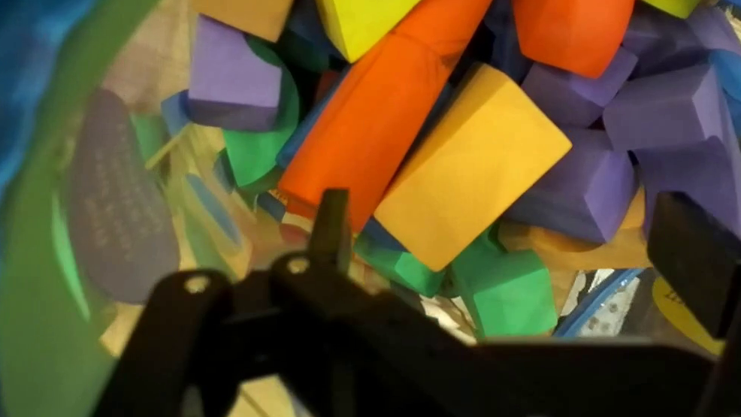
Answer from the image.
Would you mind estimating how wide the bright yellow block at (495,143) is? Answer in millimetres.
42 millimetres.

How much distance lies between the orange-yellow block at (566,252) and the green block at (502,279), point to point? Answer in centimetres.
4.6 centimetres.

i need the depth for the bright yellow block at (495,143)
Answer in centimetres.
21.1 centimetres.

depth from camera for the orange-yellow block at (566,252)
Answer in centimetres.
28.5 centimetres.

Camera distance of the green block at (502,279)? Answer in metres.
0.260 metres.

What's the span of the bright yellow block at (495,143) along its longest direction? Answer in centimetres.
7.3 centimetres.

